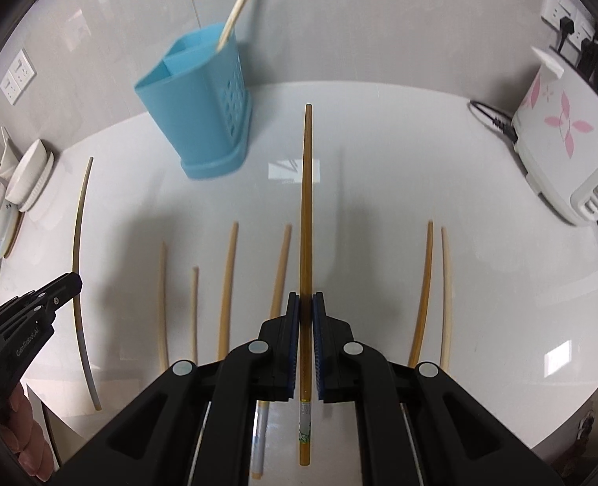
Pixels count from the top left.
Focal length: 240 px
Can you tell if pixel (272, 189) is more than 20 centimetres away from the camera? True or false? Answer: True.
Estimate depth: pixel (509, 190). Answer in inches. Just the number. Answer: 8.9
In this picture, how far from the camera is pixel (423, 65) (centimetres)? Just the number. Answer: 26.1
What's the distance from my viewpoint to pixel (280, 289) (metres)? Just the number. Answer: 0.203
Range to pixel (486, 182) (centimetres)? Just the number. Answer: 23.1
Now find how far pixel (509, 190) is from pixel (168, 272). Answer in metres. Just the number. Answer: 0.421
